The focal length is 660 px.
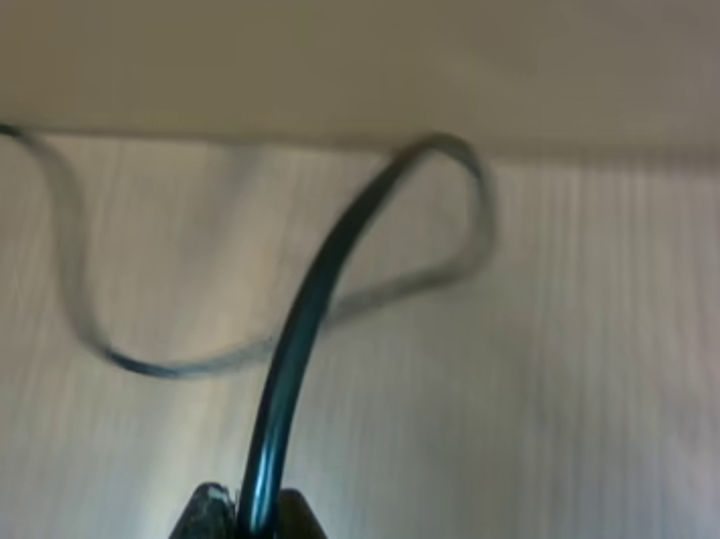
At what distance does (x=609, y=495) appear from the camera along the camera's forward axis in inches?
11.24

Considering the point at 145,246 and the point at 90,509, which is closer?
the point at 90,509

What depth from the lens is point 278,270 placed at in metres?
0.318

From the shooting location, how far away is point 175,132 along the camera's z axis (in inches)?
13.15

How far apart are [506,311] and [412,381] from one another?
0.054 meters

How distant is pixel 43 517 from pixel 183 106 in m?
0.204

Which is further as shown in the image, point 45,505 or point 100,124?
point 100,124

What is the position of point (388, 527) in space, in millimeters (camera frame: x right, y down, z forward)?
(11, 110, 282)

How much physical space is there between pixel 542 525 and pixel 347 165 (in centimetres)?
18.6

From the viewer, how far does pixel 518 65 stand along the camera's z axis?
27.7 cm

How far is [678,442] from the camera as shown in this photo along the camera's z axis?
29.2 cm

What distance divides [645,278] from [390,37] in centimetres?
15.8

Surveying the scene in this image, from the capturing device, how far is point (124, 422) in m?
0.296

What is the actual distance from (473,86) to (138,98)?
154 millimetres

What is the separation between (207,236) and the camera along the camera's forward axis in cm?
32.4

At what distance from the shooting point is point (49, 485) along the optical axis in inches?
11.31

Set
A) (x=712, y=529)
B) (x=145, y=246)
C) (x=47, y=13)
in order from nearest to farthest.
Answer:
(x=47, y=13)
(x=712, y=529)
(x=145, y=246)

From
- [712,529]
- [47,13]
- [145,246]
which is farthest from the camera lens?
[145,246]

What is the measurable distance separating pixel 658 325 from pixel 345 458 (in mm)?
149

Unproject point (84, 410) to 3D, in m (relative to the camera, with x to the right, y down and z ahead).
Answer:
(-0.131, 0.067, 0.298)

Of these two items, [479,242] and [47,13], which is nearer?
[47,13]

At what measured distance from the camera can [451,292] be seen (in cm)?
31.4

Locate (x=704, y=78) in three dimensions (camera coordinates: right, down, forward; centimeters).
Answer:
(13.5, -7.6, 28.3)
